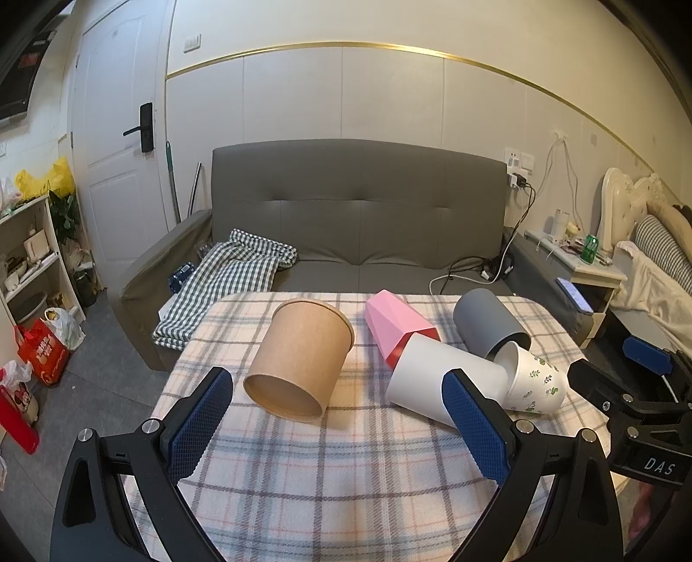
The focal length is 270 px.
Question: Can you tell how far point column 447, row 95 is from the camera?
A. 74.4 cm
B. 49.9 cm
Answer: A

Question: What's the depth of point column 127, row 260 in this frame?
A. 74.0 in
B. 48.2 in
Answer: B

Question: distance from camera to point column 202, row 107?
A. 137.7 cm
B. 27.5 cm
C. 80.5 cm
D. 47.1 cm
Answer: C

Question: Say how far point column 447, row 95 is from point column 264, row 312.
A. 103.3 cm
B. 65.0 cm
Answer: A

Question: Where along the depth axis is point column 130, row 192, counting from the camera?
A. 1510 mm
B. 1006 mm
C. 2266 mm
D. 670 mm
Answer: B

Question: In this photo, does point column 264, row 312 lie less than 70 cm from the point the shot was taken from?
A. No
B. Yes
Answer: B

